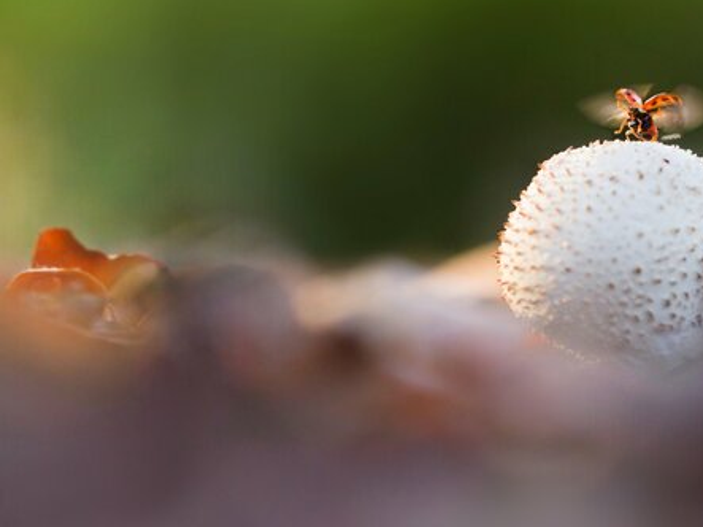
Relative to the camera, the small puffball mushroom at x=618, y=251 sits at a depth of 241mm.
